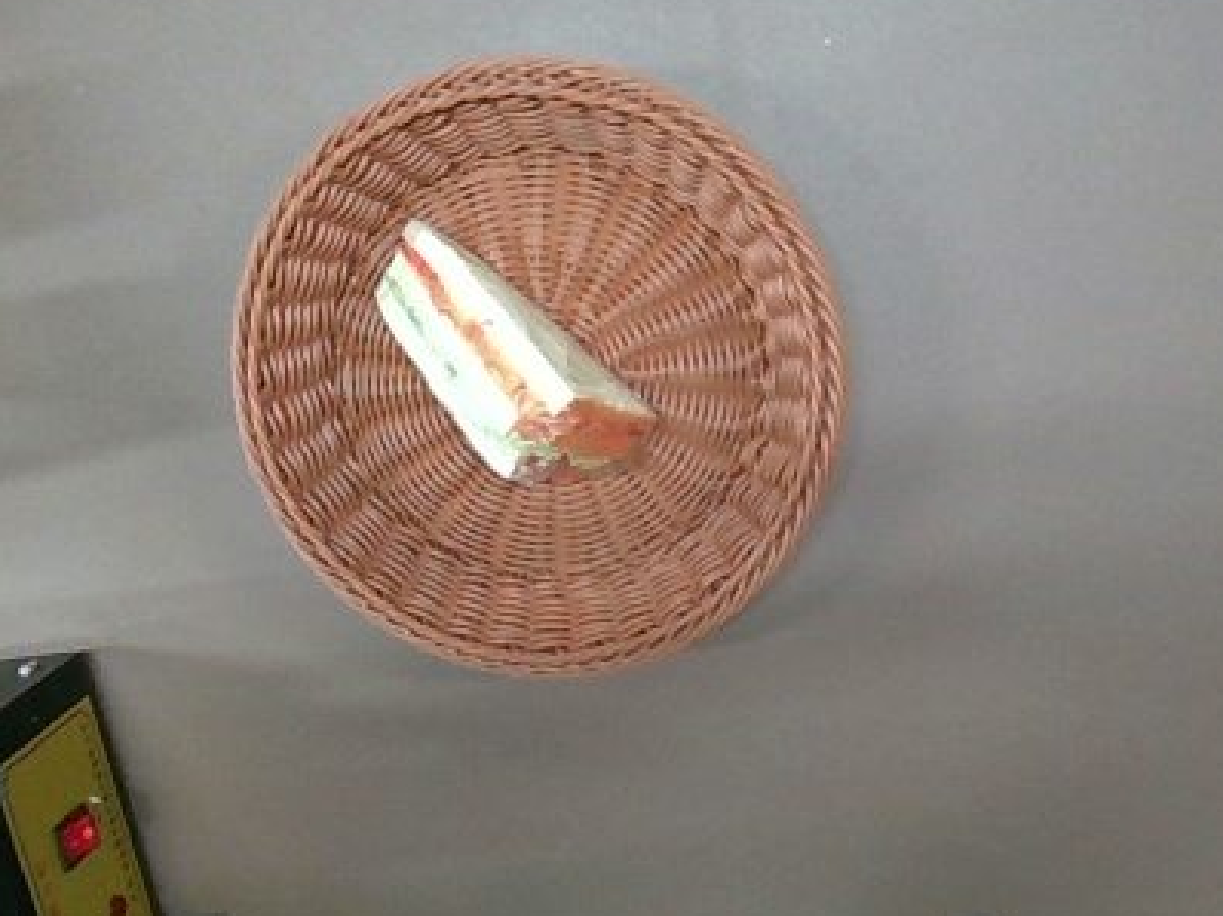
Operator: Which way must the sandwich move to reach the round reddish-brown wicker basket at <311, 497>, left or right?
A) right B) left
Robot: B
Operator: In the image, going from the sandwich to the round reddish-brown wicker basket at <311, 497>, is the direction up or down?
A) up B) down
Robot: B
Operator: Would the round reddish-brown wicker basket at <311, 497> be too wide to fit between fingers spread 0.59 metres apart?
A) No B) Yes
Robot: A
